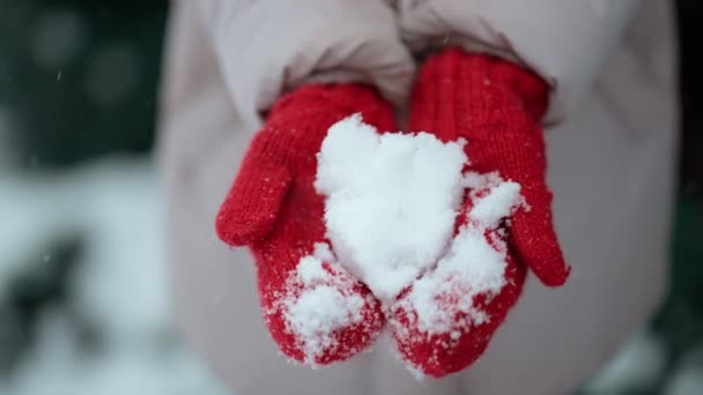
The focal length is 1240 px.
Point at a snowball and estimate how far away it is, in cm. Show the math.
Position in the image: (387, 201)
Edge pixels: (357, 116), (399, 291)
Size in the image = sqrt((399 - 357)**2 + (291 - 116)**2) = 180 px
True size ~ 13.1 cm
Depth = focal length * true size / size in the image = 1240 * 13.1 / 180 = 90.2 cm
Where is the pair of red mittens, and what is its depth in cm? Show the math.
Position in the image: (300, 232)
Edge pixels: (261, 291), (542, 135)
Size in the image = sqrt((542 - 261)**2 + (291 - 135)**2) = 321 px
True size ~ 23.1 cm
Depth = focal length * true size / size in the image = 1240 * 23.1 / 321 = 89.2 cm
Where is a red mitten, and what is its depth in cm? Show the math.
Position in the image: (511, 240)
Edge pixels: (463, 367), (497, 60)
Size in the image = sqrt((497 - 463)**2 + (367 - 60)**2) = 309 px
True size ~ 22.3 cm
Depth = focal length * true size / size in the image = 1240 * 22.3 / 309 = 89.5 cm
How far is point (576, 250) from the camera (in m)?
1.071
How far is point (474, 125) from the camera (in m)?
0.949
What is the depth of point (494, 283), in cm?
86.0
